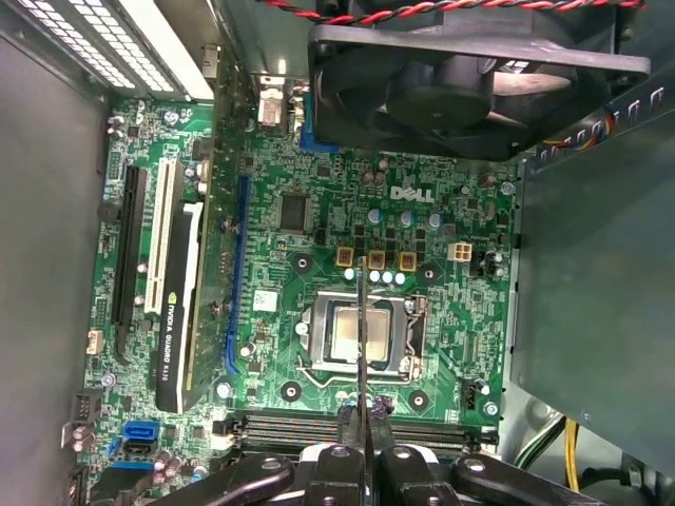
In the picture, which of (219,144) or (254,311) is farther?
(254,311)

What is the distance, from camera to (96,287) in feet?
0.790

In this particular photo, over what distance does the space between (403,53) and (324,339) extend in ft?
0.552

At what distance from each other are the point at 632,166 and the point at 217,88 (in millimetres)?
174

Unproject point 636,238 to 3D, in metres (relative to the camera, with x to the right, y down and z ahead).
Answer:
(0.118, -0.008, 0.162)

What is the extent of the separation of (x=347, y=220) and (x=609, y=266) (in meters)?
0.133

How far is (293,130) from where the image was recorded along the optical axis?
0.248 m

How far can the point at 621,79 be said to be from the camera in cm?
11.4

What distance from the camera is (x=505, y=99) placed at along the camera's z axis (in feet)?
0.583

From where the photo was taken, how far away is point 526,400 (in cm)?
26.0

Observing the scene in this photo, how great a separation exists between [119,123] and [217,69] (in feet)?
0.332

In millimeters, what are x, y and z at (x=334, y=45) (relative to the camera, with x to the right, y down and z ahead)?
(0, -55, 107)

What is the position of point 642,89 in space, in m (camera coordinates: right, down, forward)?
(0.122, -0.068, 0.165)

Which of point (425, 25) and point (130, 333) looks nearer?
point (425, 25)

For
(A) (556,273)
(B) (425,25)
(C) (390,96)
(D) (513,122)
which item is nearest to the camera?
(B) (425,25)

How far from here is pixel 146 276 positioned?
23.6 cm

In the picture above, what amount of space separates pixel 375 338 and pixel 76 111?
0.204m

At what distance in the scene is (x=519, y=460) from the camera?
9.51 inches

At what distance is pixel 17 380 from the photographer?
19.1 centimetres

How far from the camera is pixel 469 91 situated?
136 mm

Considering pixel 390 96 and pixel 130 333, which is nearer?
pixel 390 96

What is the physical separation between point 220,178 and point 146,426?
0.148 meters

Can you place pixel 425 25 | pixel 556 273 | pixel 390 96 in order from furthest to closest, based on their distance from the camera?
pixel 556 273 → pixel 390 96 → pixel 425 25
